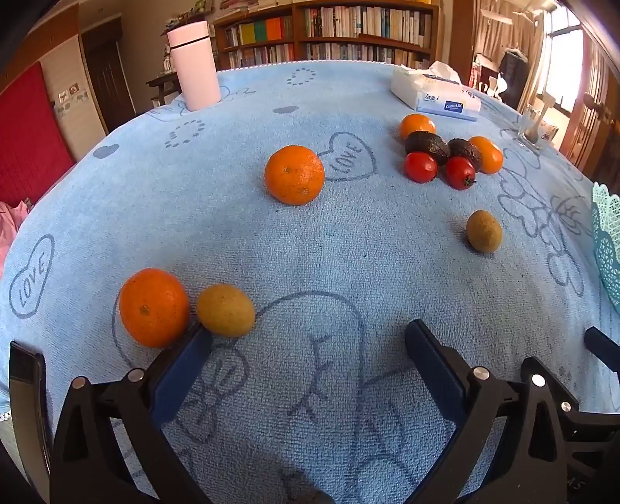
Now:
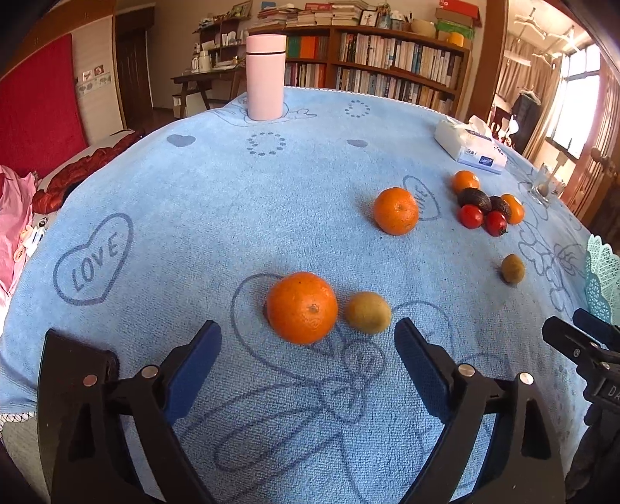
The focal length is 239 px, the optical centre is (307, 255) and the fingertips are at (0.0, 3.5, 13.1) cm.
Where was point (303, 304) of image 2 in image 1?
[135, 306]
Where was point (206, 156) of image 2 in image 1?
[124, 161]
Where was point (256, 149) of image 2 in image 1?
[173, 141]
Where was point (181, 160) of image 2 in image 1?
[101, 172]
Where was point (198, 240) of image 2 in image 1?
[99, 247]
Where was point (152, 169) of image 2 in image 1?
[74, 187]
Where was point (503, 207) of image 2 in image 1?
[469, 152]
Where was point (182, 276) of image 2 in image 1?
[83, 283]
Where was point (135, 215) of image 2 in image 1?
[56, 234]
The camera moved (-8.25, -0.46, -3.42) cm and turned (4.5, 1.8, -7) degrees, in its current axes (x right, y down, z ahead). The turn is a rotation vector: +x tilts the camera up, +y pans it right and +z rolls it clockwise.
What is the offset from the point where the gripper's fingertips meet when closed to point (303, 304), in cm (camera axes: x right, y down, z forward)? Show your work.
Match in image 1: (135, 306)
Lens distortion: too large to triangulate
Estimated depth ≈ 11.6 cm
Right of the camera = (x - centre x) × depth / focal length = (303 - 307) × 11.6 / 239 = -0.2 cm
Down from the camera = (y - centre y) × depth / focal length = (304 - 255) × 11.6 / 239 = 2.4 cm
Offset = (right, down, depth) - fingertips = (-0.2, 2.4, 11.6) - (0.0, 3.5, 13.1) = (-0.2, -1.1, -1.5) cm
Between the fingers? maybe
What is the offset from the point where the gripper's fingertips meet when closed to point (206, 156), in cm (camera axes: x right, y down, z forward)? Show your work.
Match in image 1: (124, 161)
Lens distortion: too large to triangulate
Estimated depth ≈ 22.2 cm
Right of the camera ≈ -10.8 cm
Down from the camera ≈ -10.6 cm
Offset = (right, down, depth) - fingertips = (-10.8, -10.6, 22.2) - (0.0, 3.5, 13.1) = (-10.8, -14.1, 9.1) cm
Between the fingers? no
